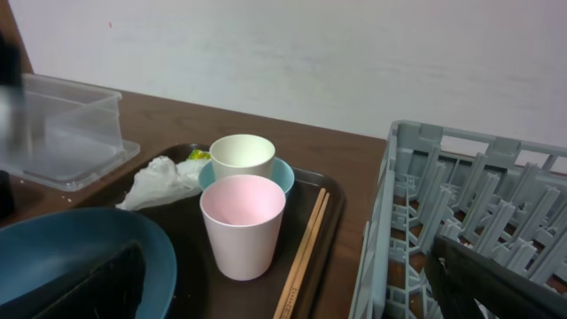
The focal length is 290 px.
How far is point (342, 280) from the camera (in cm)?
29.2
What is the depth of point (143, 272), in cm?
9.6
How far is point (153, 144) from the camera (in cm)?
52.4
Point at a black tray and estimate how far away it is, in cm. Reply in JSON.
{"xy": [215, 297], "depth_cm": 26.5}
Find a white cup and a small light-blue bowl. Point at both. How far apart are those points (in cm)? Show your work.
White cup: at (243, 151), depth ≈ 35.7 cm
Small light-blue bowl: at (282, 171), depth ≈ 38.0 cm
Offset across the image ≈ 5.5 cm
Depth offset = 38.0 - 35.7 = 2.3 cm
Total distance = sqrt(offset across the image^2 + depth offset^2) = sqrt(5.5^2 + 2.3^2) = 6.0 cm
